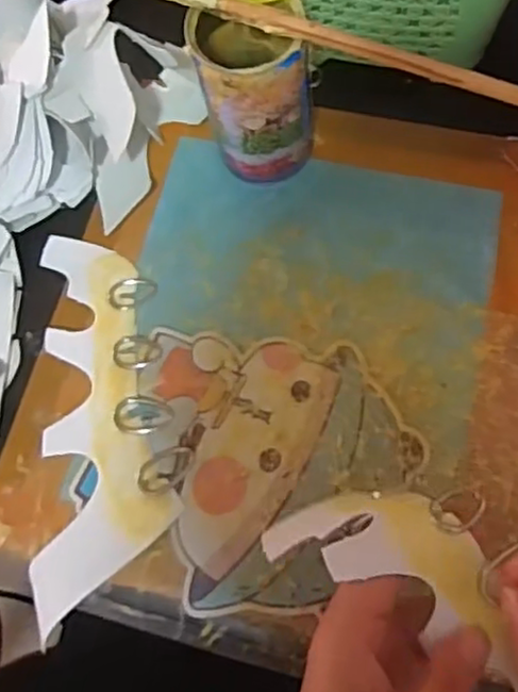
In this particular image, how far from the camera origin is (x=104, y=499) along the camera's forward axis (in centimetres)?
42.1

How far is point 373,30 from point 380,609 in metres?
0.332

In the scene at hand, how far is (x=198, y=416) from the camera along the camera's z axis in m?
0.431

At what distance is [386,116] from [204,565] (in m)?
0.308

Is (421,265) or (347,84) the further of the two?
(347,84)

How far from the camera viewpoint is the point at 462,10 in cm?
39.4

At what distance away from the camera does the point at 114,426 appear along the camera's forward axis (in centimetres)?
43.2

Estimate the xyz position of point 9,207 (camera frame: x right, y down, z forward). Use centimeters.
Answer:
(-15.8, -9.1, 45.9)

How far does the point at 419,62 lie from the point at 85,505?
0.300 meters

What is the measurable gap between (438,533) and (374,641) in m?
0.049

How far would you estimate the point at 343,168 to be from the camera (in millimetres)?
465

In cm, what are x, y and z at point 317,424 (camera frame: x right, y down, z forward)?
(3.5, 4.3, 42.1)

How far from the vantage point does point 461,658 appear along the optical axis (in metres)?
0.301

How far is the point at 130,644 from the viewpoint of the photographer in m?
0.620

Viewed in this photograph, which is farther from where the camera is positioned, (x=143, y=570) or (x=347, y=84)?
(x=347, y=84)

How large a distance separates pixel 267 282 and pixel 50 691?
38.6 cm

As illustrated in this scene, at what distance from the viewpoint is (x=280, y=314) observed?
0.442m

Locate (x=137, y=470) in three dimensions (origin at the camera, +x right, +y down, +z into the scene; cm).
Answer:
(-6.7, 6.7, 42.4)

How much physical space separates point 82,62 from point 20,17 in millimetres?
84

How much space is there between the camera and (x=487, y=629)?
1.018 feet
